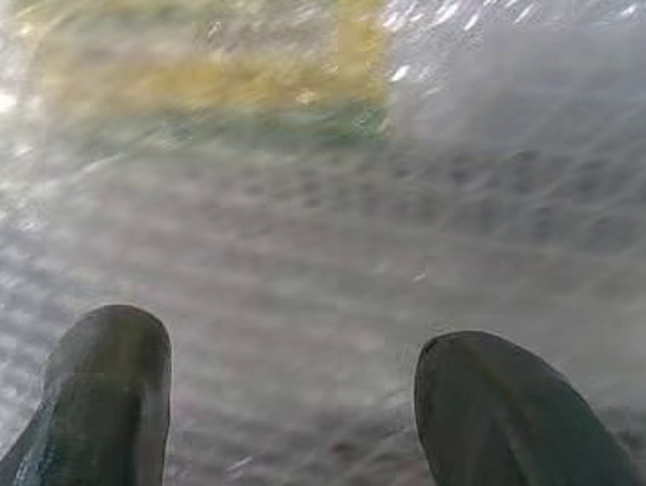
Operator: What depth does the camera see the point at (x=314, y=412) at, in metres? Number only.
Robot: 0.159
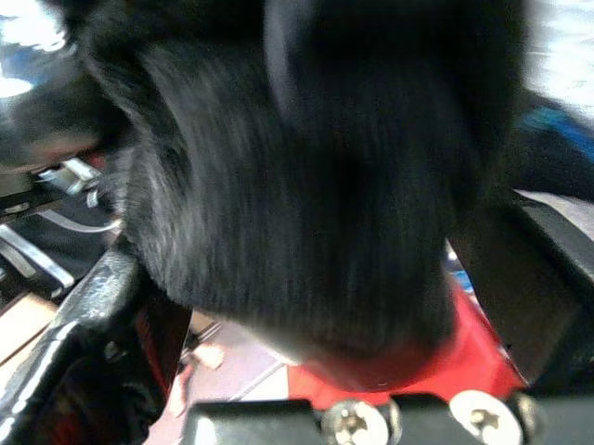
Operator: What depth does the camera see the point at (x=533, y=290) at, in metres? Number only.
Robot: 0.066
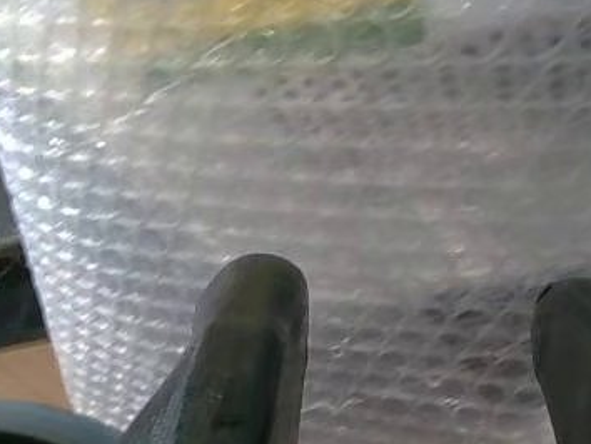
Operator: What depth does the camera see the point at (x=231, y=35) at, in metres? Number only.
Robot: 0.131
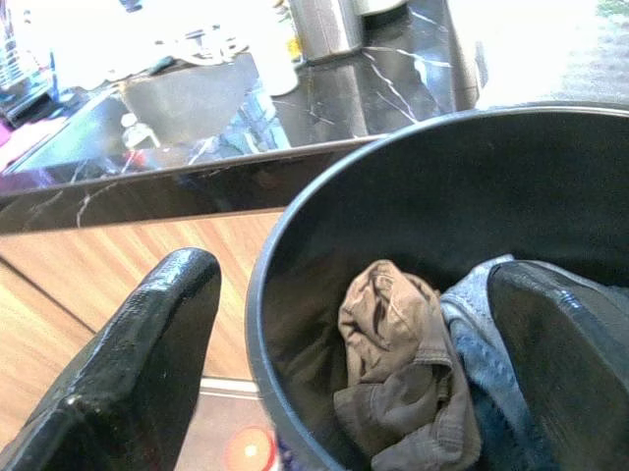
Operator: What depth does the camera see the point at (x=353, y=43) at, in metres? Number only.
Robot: 0.656
